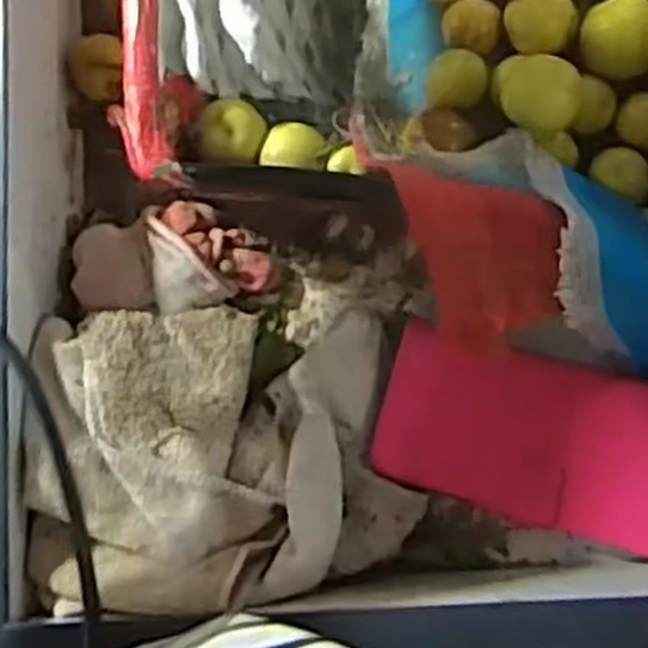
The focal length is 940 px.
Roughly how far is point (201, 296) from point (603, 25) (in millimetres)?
256

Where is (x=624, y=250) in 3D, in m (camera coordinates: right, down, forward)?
(0.149, -0.036, 0.454)

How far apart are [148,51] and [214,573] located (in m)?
0.255

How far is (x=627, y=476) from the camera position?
18.80 inches

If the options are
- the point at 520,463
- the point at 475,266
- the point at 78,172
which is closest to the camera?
the point at 475,266

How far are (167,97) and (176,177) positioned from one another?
0.046 metres

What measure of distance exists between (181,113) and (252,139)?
0.041 m

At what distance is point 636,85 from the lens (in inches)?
18.37

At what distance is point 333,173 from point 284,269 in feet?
0.210

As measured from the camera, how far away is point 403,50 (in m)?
0.523

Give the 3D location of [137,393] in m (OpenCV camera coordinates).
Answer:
(-0.091, 0.033, 0.488)

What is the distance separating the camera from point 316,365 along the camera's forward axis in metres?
0.511

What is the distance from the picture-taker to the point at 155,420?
49.0 centimetres

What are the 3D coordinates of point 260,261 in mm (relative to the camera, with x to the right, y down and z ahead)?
(-34, -35, 521)

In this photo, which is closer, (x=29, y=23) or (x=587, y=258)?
(x=587, y=258)

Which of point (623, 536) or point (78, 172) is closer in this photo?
point (623, 536)

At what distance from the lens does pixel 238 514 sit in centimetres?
47.8

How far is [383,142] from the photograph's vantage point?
0.508 metres

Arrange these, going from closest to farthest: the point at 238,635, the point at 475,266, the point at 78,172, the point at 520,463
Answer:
the point at 238,635
the point at 475,266
the point at 520,463
the point at 78,172

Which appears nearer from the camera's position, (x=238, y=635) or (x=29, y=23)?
(x=238, y=635)

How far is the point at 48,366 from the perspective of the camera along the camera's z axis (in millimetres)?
489

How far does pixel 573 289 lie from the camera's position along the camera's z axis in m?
0.418

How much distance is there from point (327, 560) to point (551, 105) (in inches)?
9.66
